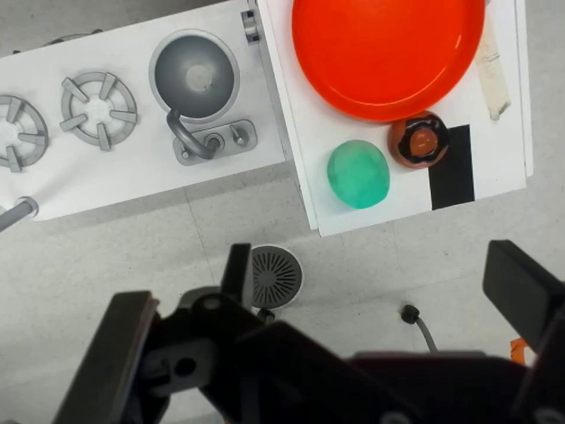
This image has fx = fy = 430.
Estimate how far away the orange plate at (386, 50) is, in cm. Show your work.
Physical size ≈ 16.9 cm
Opposite edges: (299, 60), (471, 60)
Apparent size = 471 - 299 = 172 px
Depth = focal length × physical size / apparent size = 430 × 16.9 / 172 = 42.2 cm
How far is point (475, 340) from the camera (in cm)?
153.2
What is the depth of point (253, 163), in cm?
83.5
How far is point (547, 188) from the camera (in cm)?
138.3
